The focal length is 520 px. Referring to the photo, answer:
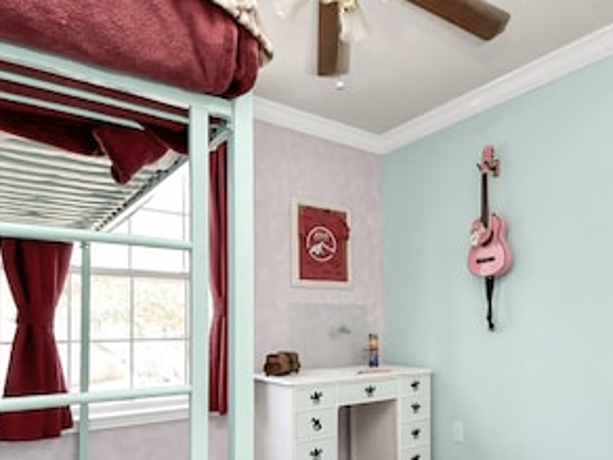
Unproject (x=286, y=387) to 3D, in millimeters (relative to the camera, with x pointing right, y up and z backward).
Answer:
(-89, -850, -2707)

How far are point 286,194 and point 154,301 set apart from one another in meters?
1.05

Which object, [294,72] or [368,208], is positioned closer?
[294,72]

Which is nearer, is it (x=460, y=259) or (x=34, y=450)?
(x=34, y=450)

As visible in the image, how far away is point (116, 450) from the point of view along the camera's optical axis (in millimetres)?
2752

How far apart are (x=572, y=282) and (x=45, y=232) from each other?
2.39 m

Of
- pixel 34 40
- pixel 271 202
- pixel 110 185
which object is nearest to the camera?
pixel 34 40

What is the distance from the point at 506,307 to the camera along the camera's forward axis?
2814 millimetres

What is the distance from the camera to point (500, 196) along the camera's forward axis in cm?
294

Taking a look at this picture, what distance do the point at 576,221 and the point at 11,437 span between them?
2891 mm

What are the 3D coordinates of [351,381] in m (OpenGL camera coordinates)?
(0.27, -0.88, -2.88)

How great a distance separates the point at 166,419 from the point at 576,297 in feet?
7.53

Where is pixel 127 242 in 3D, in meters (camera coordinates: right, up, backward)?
(-0.30, -0.03, -0.97)

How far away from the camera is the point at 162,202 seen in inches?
132

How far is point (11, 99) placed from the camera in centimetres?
116

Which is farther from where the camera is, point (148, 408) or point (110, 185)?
point (148, 408)

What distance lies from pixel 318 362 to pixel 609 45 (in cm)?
246

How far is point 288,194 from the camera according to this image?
11.5 ft

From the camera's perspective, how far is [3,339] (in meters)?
2.72

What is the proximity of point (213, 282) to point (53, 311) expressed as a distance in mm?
772

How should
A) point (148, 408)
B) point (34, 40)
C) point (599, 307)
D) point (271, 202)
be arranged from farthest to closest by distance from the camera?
1. point (271, 202)
2. point (148, 408)
3. point (599, 307)
4. point (34, 40)

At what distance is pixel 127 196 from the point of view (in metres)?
2.12

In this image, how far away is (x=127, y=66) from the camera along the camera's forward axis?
96cm
